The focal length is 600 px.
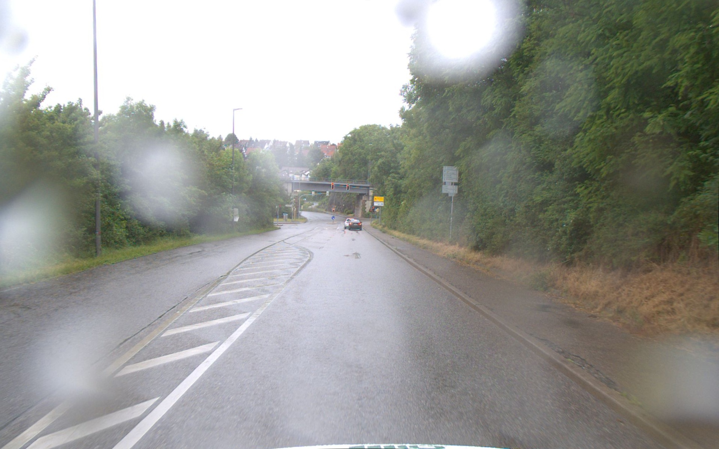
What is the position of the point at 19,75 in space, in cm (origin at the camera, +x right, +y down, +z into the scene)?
(-1127, -452, 1970)

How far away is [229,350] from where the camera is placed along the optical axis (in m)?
6.99

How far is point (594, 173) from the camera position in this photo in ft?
42.3

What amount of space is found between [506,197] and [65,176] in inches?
589

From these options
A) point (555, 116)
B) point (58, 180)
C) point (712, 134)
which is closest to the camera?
point (712, 134)

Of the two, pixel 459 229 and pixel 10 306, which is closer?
pixel 10 306

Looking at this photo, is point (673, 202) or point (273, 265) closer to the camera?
point (673, 202)

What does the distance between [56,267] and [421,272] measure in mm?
10259

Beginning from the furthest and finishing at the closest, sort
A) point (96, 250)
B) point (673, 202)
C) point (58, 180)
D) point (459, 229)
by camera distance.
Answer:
point (459, 229) → point (96, 250) → point (58, 180) → point (673, 202)

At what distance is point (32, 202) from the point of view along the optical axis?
62.6 ft

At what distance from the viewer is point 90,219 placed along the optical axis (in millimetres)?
23122

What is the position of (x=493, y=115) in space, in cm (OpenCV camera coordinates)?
(446, -348, 2102)

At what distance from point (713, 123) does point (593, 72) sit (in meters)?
3.40

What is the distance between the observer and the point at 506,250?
59.0 feet

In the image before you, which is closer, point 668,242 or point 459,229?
point 668,242

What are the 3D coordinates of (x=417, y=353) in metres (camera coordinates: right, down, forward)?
(0.61, 1.49, 7.09)

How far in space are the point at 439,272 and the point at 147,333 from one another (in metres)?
9.99

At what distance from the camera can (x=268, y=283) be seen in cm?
1458

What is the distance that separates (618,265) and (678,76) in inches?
149

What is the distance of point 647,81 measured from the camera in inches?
495

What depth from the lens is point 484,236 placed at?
21.8 meters

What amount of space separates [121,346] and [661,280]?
8.33 m

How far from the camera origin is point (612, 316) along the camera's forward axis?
10181mm
